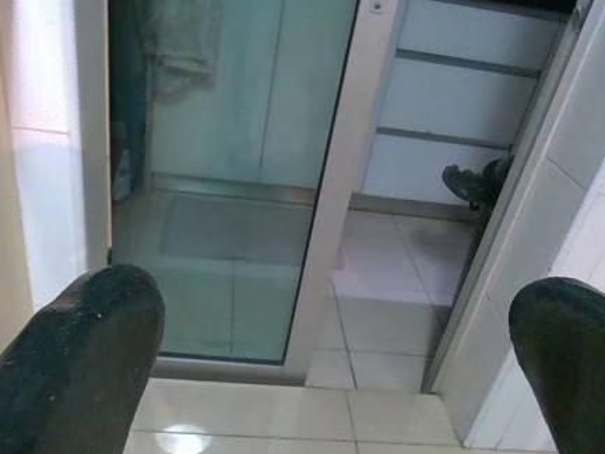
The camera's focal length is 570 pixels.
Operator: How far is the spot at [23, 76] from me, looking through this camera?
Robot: 62.7 cm
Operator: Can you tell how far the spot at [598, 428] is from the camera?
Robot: 7.6 cm
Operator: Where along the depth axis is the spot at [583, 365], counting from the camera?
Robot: 8.2 cm
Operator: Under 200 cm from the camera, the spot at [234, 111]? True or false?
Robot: true
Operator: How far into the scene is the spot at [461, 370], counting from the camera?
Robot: 106.1 cm
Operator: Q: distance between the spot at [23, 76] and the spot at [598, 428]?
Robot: 68.0 cm
